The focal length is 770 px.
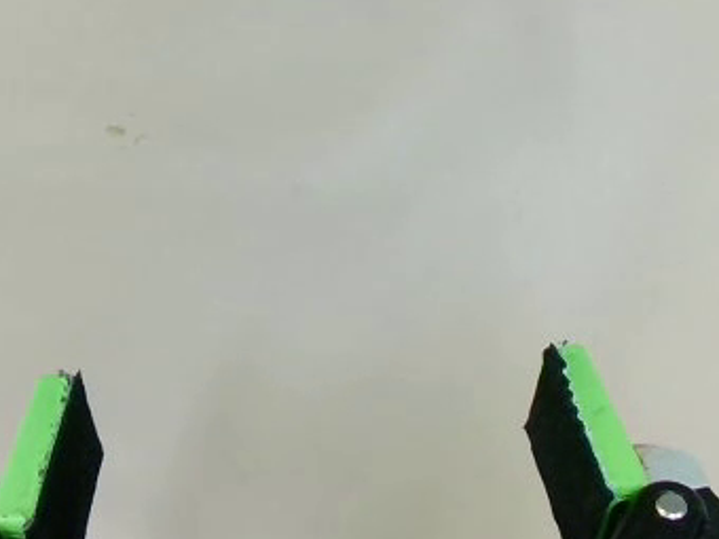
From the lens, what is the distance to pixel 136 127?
0.35 metres

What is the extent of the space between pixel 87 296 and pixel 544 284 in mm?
210

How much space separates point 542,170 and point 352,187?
0.279 ft

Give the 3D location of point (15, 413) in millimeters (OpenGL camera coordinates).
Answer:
(-167, -74, -350)

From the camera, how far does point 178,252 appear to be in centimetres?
34.4

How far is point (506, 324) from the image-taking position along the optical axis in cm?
33.4

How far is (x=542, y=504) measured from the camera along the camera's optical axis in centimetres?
33.2

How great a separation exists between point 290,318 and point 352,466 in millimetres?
72

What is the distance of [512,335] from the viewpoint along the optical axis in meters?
0.33

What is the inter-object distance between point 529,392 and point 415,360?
53 mm

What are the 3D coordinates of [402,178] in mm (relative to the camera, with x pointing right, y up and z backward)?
(19, 40, -337)

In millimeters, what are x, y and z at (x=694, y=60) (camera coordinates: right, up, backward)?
(159, 93, -327)

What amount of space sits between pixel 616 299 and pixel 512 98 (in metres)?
0.10

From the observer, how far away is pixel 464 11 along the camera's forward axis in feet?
1.10

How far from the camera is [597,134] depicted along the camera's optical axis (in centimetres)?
33.1

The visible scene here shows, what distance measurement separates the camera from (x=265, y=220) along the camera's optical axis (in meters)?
0.34

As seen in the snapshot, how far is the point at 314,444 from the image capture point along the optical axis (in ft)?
1.11

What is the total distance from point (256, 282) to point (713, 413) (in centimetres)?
21.9
